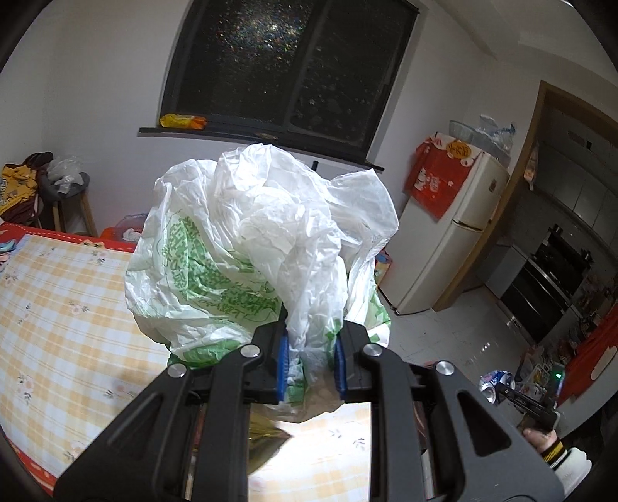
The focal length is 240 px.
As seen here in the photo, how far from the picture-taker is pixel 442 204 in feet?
4.56

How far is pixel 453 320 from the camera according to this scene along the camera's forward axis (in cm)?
188.7

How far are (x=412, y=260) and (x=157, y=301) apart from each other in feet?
5.75

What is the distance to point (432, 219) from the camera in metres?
1.47

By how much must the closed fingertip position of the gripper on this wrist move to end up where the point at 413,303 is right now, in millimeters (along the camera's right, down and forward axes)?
(821, 403, 1576)

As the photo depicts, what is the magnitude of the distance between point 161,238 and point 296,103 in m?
1.45

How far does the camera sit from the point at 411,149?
1572 mm

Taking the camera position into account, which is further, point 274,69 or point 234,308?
point 274,69

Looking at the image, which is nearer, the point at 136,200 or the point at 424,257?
the point at 136,200

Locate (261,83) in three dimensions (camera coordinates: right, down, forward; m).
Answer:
(-0.271, -0.939, 1.108)

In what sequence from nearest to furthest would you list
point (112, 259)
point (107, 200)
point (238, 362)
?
point (238, 362) → point (112, 259) → point (107, 200)

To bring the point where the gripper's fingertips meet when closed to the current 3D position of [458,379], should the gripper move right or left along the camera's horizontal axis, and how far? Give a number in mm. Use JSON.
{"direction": "right", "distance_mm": 46}

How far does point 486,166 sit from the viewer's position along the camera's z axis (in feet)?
3.55

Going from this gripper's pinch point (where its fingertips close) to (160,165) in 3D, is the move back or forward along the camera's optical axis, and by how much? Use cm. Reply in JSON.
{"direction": "forward", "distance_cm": 92.5}

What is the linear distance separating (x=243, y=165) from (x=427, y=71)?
1.86 meters

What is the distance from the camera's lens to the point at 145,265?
0.11 meters

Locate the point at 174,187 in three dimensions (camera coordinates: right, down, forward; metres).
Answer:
(-0.077, -0.034, 0.118)

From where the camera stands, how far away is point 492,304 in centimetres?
237.7

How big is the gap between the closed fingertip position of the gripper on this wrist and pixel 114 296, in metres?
0.51

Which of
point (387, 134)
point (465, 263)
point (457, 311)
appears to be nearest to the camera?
point (387, 134)

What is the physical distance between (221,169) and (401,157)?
1.77m

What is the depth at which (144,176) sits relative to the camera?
3.435ft

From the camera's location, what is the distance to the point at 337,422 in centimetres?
33.8

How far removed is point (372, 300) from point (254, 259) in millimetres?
75

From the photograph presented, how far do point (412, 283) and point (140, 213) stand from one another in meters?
1.88

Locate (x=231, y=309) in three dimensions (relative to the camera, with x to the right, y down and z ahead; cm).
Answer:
(-3.8, 3.1, 11.1)
